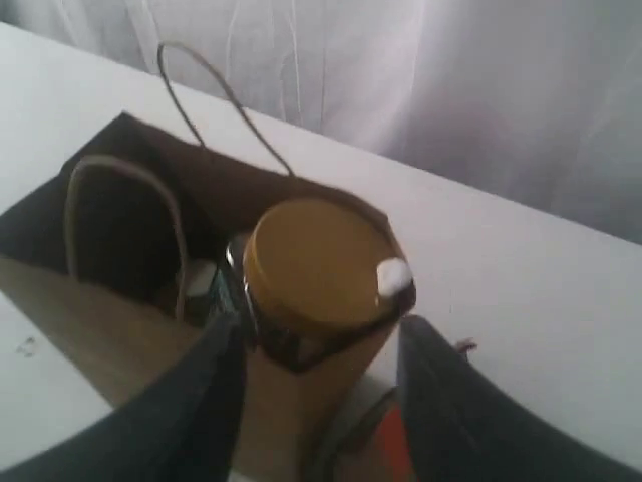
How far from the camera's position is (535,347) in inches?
21.39

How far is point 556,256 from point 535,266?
35mm

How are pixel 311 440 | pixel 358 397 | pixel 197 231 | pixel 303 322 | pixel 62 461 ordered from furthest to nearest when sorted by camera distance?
pixel 358 397 → pixel 197 231 → pixel 311 440 → pixel 303 322 → pixel 62 461

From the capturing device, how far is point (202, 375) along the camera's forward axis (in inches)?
3.44

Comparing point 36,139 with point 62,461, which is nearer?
point 62,461

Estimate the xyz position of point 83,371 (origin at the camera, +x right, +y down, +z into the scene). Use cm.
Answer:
(-19.1, 12.3, 40.4)

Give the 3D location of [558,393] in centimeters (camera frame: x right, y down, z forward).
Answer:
(24.3, 17.7, 50.9)

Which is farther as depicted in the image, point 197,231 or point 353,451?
point 197,231

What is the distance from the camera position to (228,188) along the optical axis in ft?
1.20

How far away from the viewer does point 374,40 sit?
724 mm

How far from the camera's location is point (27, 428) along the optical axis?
47.8 centimetres

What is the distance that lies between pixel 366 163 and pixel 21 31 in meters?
0.77

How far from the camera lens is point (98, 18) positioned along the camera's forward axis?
3.384 ft

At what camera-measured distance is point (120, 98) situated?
0.84 m

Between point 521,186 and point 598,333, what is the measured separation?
0.27 m

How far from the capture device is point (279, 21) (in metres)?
0.80

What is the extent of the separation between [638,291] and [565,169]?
0.635ft

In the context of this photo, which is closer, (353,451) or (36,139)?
(353,451)

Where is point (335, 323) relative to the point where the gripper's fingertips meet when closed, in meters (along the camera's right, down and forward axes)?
(0.007, 0.021, 0.140)

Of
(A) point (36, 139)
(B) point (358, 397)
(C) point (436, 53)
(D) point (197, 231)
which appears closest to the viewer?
(D) point (197, 231)

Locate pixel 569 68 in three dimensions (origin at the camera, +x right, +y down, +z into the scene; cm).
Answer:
(30.2, -18.3, 60.5)

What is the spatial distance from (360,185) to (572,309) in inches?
12.20

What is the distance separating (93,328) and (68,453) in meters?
0.27

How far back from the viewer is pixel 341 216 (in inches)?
12.37

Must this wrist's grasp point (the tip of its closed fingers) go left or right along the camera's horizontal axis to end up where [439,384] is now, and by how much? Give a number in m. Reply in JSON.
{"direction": "right", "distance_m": 0.019}

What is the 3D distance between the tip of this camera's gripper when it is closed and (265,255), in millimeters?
156

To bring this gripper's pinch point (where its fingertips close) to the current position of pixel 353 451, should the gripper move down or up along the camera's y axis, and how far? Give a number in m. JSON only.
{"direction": "down", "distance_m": 0.116}
